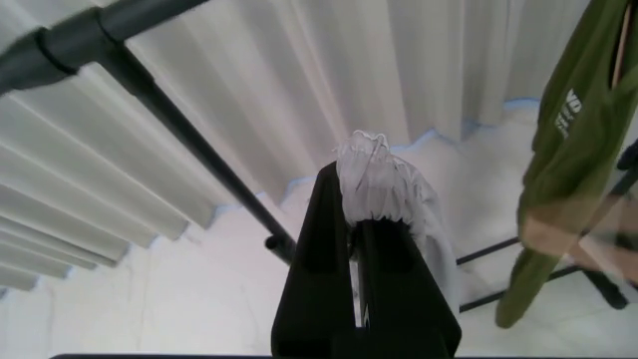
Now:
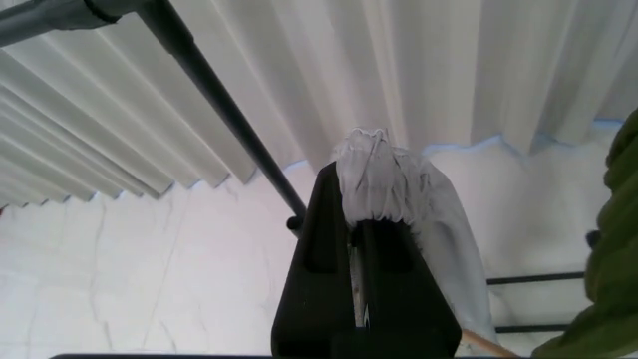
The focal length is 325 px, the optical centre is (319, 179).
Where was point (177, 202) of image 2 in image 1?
[137, 264]
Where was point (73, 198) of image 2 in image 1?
[12, 290]
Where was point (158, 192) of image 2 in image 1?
[113, 260]
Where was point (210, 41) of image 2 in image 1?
hidden
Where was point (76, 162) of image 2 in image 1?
[11, 247]
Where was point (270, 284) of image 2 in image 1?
[254, 322]
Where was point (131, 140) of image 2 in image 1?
[74, 209]
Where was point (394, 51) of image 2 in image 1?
[324, 72]
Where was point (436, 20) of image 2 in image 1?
[355, 39]
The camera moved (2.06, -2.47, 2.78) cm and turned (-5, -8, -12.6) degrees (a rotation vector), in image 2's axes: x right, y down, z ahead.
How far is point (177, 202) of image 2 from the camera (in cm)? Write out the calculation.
Same point in image 1: (137, 264)
Lens distortion: small
With the camera's turn undone = (137, 264) rotated by (5, 8, 12.6) degrees = (185, 196)
Disparity in x = 185 - 177 = 8 px, too small to triangulate
Estimated depth ~ 167.7 cm
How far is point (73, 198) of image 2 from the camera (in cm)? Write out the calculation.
Same point in image 1: (12, 290)
Lens distortion: too large to triangulate
Estimated depth ~ 195.0 cm
